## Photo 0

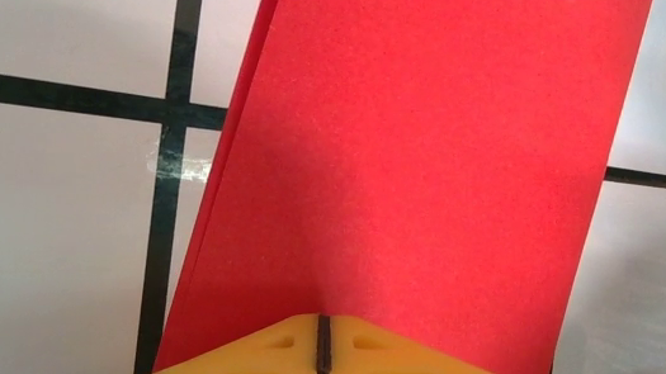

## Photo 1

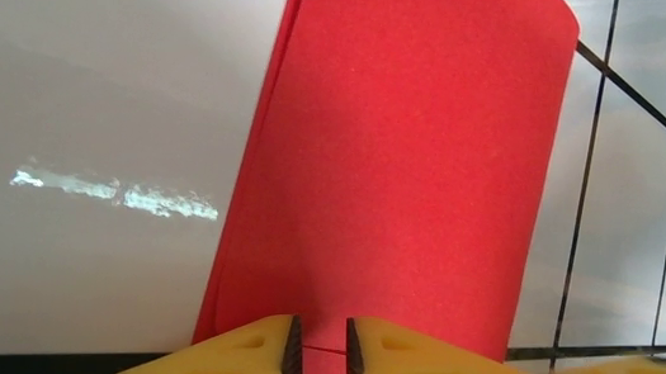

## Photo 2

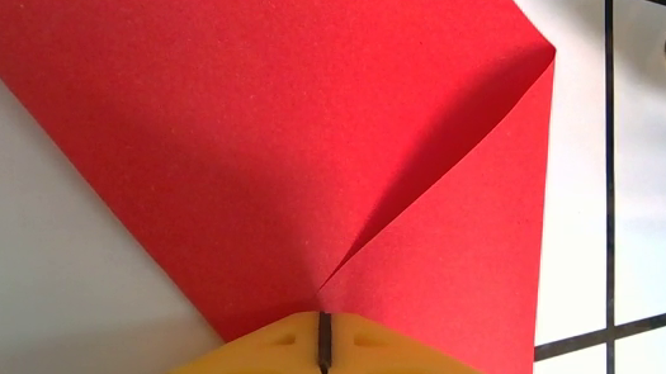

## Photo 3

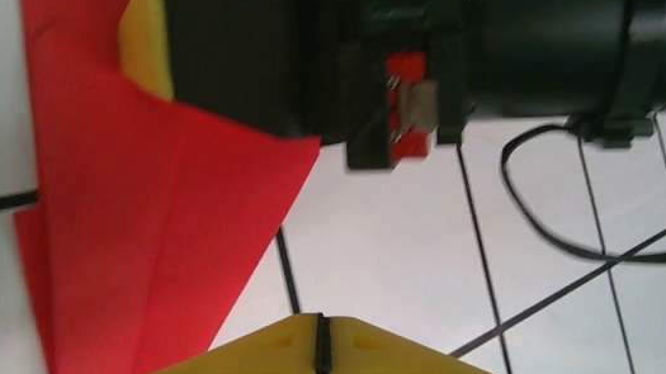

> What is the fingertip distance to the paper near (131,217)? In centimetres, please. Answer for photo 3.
8.2 centimetres.
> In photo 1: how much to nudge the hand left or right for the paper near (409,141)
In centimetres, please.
Right: 1.9 centimetres.
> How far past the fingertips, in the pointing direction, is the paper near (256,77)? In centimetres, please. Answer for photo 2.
1.7 centimetres.
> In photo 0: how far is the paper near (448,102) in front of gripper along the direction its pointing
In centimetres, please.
2.9 centimetres.
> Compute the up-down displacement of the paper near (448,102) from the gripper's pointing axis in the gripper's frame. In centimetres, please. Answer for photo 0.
Up: 3.6 centimetres.
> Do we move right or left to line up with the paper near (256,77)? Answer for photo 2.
Left.
